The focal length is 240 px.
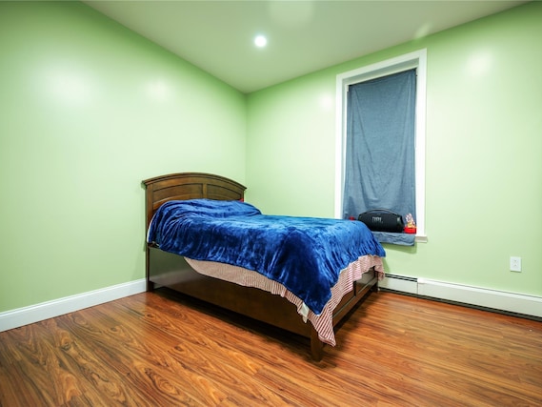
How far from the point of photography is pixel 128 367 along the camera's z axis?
139 centimetres

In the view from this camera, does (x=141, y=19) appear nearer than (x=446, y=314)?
No

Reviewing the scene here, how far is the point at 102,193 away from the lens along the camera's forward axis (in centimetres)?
229

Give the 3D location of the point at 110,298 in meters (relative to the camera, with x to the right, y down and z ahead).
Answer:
(-1.50, 0.89, 2.32)

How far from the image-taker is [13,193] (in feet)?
6.09

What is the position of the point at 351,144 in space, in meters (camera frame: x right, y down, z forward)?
(0.97, -0.70, 2.80)

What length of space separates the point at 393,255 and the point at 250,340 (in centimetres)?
174

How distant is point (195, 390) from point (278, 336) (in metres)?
0.63

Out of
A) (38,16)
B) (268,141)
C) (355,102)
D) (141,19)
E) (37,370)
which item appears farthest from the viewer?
(268,141)

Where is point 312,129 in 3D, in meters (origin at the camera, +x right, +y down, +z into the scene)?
(0.56, -0.97, 3.11)

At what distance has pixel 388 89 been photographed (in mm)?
2581

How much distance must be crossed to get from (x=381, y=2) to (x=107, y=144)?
2.74 m

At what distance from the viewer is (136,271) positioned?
2.55 metres

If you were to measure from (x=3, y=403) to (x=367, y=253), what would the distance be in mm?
2366

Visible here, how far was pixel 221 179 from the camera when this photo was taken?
133 inches

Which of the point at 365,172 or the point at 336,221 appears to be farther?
the point at 365,172

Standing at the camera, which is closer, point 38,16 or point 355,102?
point 38,16

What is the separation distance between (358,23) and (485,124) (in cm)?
149

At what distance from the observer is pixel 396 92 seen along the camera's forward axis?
2.52 m

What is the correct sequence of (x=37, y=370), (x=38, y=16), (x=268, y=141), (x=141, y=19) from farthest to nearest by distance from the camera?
(x=268, y=141) > (x=141, y=19) > (x=38, y=16) > (x=37, y=370)

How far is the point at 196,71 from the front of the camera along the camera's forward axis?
3.13 m

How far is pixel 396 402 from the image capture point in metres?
1.08

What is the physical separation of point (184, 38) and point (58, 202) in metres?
1.99
